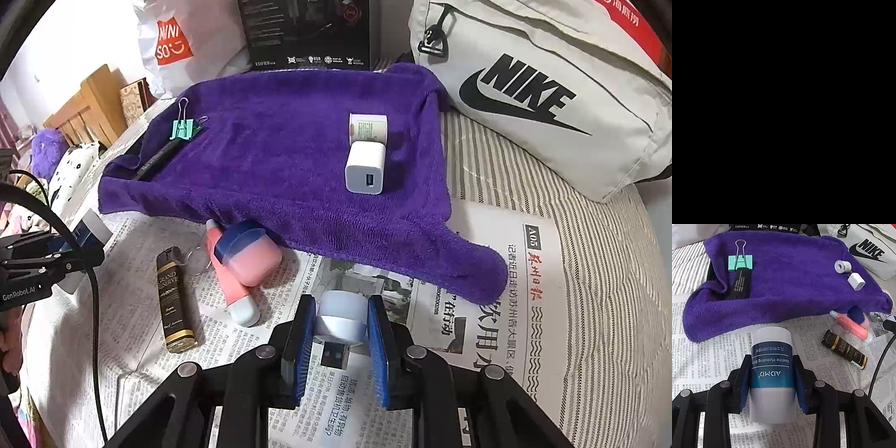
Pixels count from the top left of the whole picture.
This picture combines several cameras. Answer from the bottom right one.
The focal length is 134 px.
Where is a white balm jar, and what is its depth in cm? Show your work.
Position in the image: (772, 369)
Edge pixels: (750, 375), (794, 375)
Size in the image = 794 − 750 = 44 px
Real size ≈ 3.1 cm
Distance = focal length × real size / size in the image = 134 × 3.1 / 44 = 9.4 cm
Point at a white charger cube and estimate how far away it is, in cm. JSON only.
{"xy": [856, 281], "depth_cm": 22.6}
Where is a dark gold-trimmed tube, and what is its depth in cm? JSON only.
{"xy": [844, 351], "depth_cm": 15.7}
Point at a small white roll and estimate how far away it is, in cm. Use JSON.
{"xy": [843, 266], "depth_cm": 24.5}
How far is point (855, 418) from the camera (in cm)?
4.6
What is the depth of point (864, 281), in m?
0.226
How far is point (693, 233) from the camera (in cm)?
22.4
